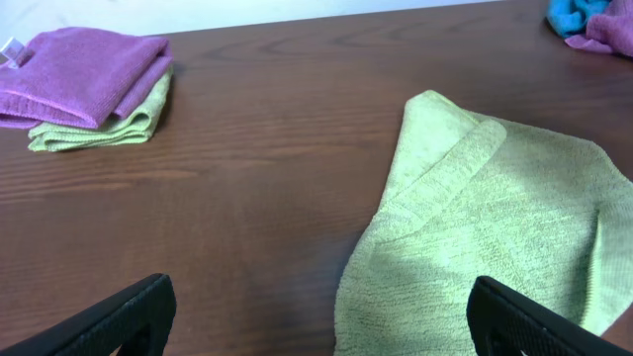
Input: How far am I from the lime-green cloth @ [55, 137], measured at the fingertips? Use centimeters. Reply in plain English.
Output: 34.7cm.
